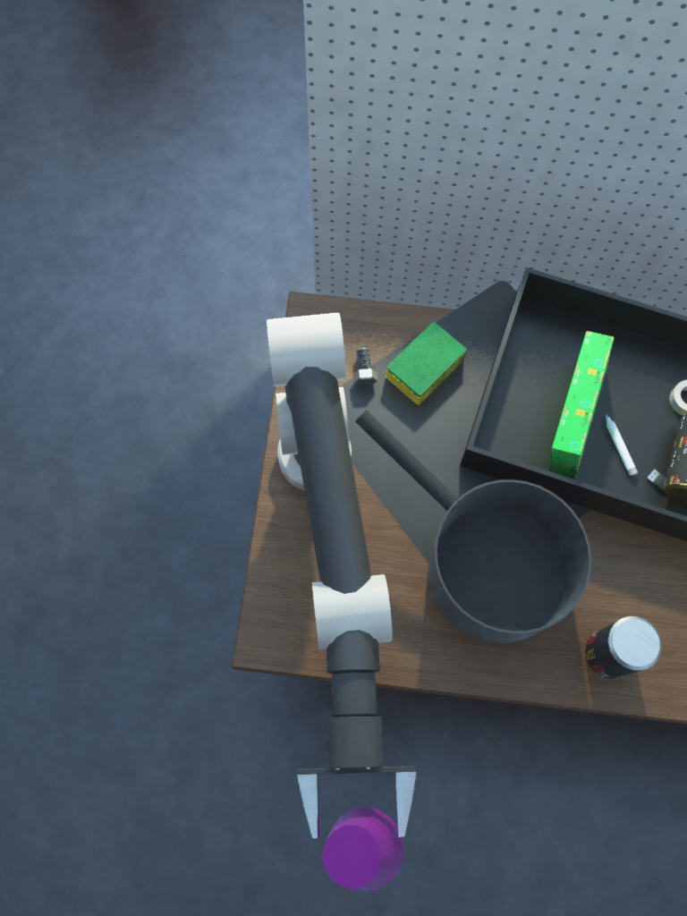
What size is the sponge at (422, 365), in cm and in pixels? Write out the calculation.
Actual size ≈ 10.9 cm
Opposite edges: (400, 388), (452, 336)
Size in pixels = √((452 − 400)² + (388 − 336)²) = 74 px
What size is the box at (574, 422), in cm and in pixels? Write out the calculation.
Actual size ≈ 20.4 cm
Opposite edges: (560, 474), (600, 334)
Size in pixels = √((600 − 560)² + (474 − 334)²) = 146 px
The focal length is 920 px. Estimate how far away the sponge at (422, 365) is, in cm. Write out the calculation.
Depth = focal length × actual size ÷ size in pixels = 920 × 10.9 ÷ 74 = 135.5 cm
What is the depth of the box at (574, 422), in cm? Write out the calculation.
Depth = focal length × actual size ÷ size in pixels = 920 × 20.4 ÷ 146 = 128.5 cm
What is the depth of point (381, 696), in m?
1.952
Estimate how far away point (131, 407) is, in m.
2.155
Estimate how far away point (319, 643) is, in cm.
106.6
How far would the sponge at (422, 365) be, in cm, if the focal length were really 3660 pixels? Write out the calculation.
Depth = focal length × actual size ÷ size in pixels = 3660 × 10.9 ÷ 74 = 539.1 cm
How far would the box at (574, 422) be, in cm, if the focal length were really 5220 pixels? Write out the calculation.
Depth = focal length × actual size ÷ size in pixels = 5220 × 20.4 ÷ 146 = 729.4 cm
